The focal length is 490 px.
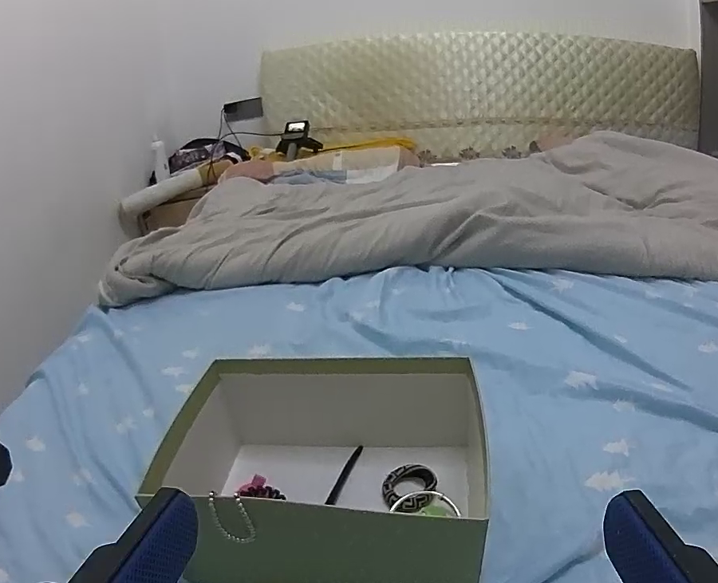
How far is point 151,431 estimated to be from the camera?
1.690 ft

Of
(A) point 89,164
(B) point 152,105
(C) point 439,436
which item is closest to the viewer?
(C) point 439,436

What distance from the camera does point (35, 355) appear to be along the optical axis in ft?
3.796

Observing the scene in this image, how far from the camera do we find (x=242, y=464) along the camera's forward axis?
17.94 inches

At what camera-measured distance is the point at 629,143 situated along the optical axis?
1154 millimetres

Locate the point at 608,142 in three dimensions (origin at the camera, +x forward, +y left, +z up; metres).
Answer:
(1.208, -0.685, 0.439)

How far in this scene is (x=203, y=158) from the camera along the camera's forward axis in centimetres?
189.2

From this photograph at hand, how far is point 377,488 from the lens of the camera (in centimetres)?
41.5

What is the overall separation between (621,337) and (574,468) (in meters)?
0.256

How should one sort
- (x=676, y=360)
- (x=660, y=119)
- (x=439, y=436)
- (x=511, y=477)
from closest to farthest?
(x=511, y=477) → (x=439, y=436) → (x=676, y=360) → (x=660, y=119)

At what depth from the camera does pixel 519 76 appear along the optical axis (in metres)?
1.630

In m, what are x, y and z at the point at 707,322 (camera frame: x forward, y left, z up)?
(0.587, -0.508, -0.031)

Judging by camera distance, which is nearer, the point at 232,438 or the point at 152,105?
the point at 232,438

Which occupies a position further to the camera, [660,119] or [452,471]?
[660,119]

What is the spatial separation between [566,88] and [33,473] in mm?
1891

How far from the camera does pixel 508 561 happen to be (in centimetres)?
31.9

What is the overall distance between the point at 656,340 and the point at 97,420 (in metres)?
0.734

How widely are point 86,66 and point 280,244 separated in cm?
114.7

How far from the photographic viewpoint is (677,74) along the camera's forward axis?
1.486 m

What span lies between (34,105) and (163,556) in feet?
4.927

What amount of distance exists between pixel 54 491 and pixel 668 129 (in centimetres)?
209.5

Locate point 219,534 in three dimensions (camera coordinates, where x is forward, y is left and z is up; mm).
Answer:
(293, 98, -161)

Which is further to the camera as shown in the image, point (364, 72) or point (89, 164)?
point (364, 72)
